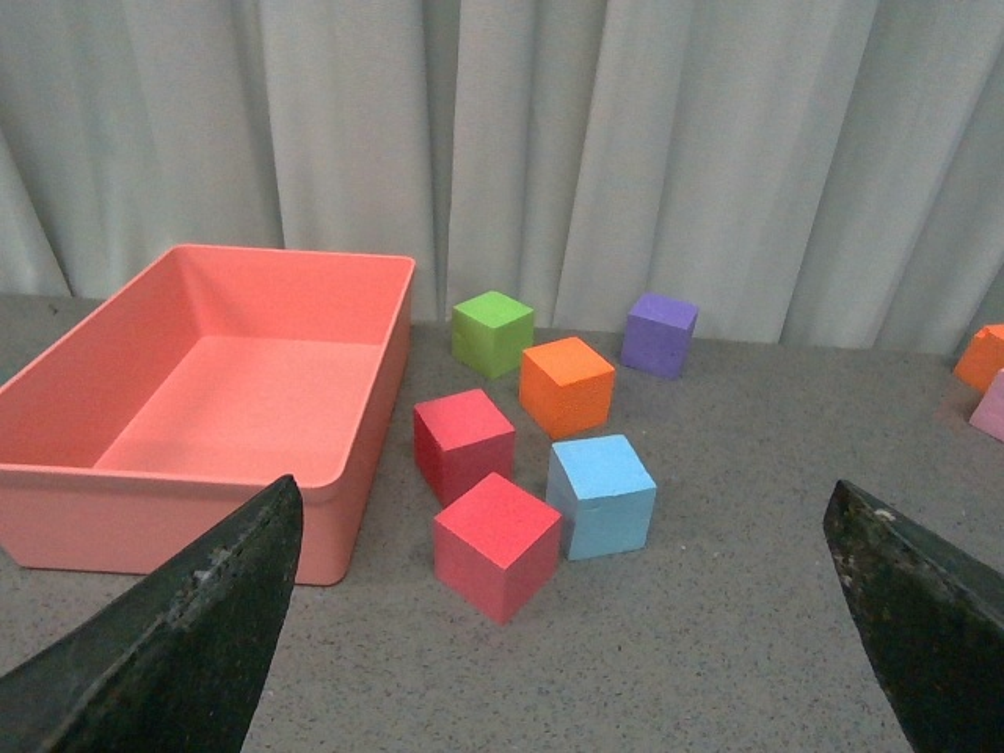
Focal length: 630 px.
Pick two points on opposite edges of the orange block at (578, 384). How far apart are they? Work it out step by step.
Actual span ≈ 9.5 cm
Endpoints: (519, 400), (616, 374)
Span in pixels = √((616 - 519)² + (400 - 374)²) = 100 px
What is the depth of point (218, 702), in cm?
7.6
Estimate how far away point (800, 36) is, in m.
0.555
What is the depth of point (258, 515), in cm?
8.5
